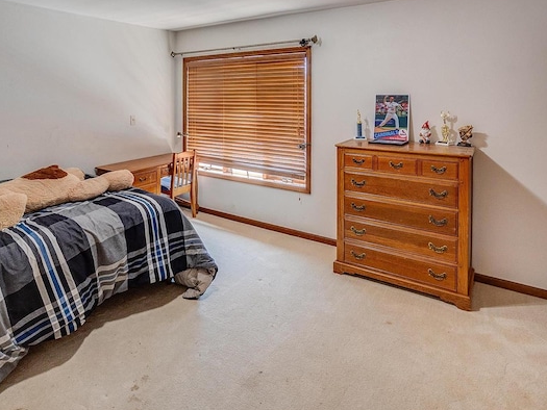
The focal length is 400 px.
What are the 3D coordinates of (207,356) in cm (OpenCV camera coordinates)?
(-37, 86, 226)

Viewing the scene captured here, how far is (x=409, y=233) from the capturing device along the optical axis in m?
2.99

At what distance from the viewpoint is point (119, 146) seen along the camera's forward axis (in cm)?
438

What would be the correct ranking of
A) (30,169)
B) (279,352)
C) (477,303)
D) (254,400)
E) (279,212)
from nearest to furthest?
(254,400) < (279,352) < (477,303) < (30,169) < (279,212)

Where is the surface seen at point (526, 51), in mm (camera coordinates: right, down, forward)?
(1736, -1055, 2845)

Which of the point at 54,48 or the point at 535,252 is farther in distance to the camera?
the point at 54,48

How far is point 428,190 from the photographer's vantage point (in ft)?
9.38

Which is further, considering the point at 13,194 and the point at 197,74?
the point at 197,74

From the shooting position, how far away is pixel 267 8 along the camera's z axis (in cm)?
362

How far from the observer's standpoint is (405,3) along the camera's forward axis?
10.7 ft

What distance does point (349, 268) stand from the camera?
3293mm

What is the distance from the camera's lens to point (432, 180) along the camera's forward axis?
2837 millimetres

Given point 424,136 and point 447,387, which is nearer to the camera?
point 447,387

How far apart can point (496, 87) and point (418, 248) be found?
129 cm

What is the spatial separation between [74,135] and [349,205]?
275 cm

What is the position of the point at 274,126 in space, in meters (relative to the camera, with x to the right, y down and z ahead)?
(0.01, -0.83, 4.23)

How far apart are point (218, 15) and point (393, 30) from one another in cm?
163

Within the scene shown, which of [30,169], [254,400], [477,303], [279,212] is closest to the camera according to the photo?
[254,400]

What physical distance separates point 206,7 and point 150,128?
5.68 ft

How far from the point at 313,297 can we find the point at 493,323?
1175 mm

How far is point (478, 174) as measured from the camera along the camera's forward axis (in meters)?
3.12

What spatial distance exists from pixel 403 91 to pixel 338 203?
1.09 meters

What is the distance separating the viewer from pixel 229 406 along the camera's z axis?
74.5 inches
